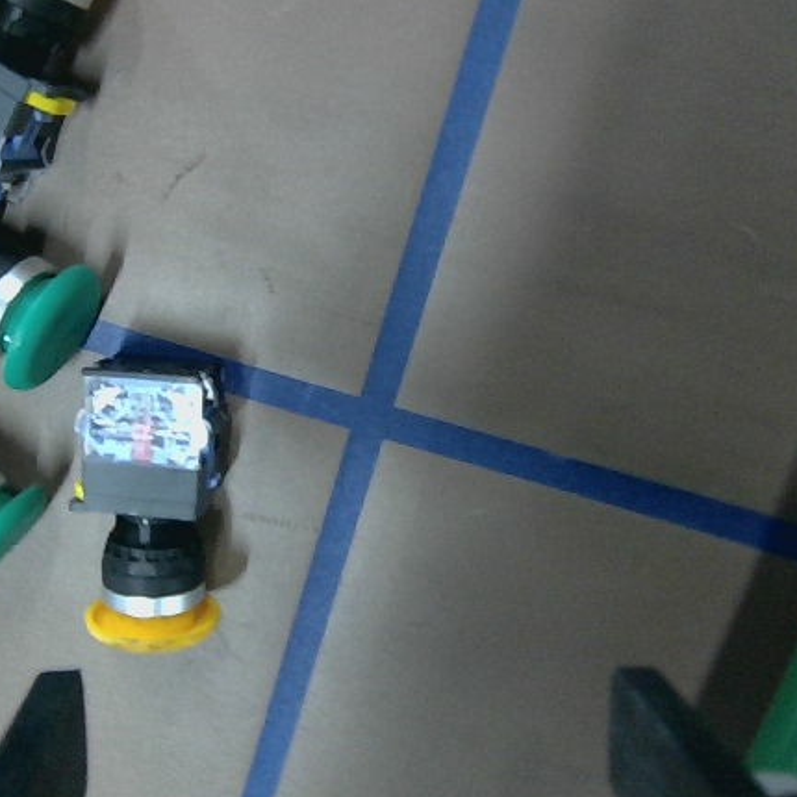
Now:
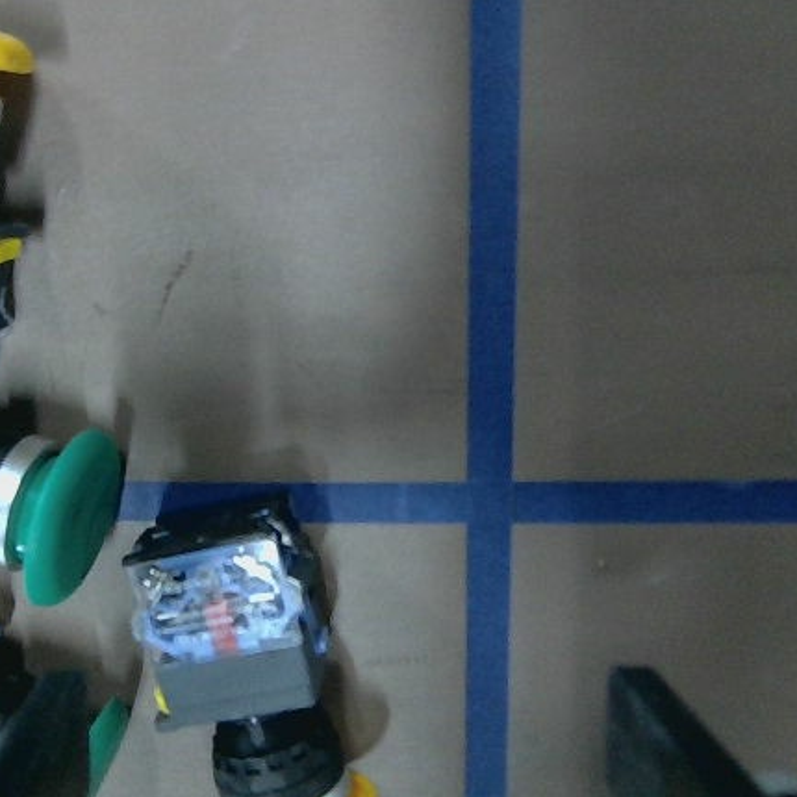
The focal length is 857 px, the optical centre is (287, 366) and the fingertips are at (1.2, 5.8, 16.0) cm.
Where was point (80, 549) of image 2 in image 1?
[52, 355]
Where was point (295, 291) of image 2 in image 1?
[274, 211]
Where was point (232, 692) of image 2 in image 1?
[136, 493]
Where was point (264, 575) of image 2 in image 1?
[186, 411]
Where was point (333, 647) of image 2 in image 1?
[221, 495]
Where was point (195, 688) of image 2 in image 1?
[109, 482]
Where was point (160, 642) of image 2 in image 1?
[92, 440]
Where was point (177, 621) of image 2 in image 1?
[110, 428]
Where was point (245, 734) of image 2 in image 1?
[136, 531]
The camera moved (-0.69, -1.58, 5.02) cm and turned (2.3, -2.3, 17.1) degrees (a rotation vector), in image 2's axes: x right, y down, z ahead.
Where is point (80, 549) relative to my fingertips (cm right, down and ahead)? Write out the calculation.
Same point in image 1: (52, 355)
Lens distortion: small
Without the rotation = (52, 355) rotated by (-2.3, 2.3, -17.1) degrees = (100, 453)
Parallax in y = 453 - 549 = -96 px
Pixels from centre = 453 - 366 = 87 px
Depth = (focal length · move down - pixels from centre · move ahead) / parallax = (857 · (-1.58) - 87 · 5.02) / (-96) = (-1354.06 - 436.74) / (-96) = -1790.8 / (-96) = 18.7 cm
Right of the camera = (x - centre x) · depth / focal length = (80 - 287) · 18.7 / 857 = -4.5 cm
Down from the camera = (y - centre y) · depth / focal length = (549 - 366) · 18.7 / 857 = 4.0 cm
Offset = (right, down, depth) - fingertips = (-4.5, 4.0, 18.7) - (1.2, 5.8, 16.0) = (-5.7, -1.8, 2.7) cm
Is that point where the fingertips would close? no
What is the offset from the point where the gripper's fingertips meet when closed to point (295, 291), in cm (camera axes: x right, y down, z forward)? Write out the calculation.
Same point in image 1: (274, 211)
Lens distortion: small
Without the rotation = (274, 211) rotated by (-2.3, 2.3, -17.1) degrees = (268, 251)
Parallax in y = 251 - 291 = -40 px
Pixels from centre = 251 - 366 = -115 px
Depth = (focal length · move down - pixels from centre · move ahead) / parallax = (857 · (-1.58) - (-115) · 5.02) / (-40) = (-1354.06 - (-577.3)) / (-40) = -776.76 / (-40) = 19.4 cm
Right of the camera = (x - centre x) · depth / focal length = (295 - 287) · 19.4 / 857 = 0.2 cm
Down from the camera = (y - centre y) · depth / focal length = (291 - 366) · 19.4 / 857 = -1.7 cm
Offset = (right, down, depth) - fingertips = (0.2, -1.7, 19.4) - (1.2, 5.8, 16.0) = (-1.0, -7.5, 3.4) cm
Is that point where the fingertips would close? no
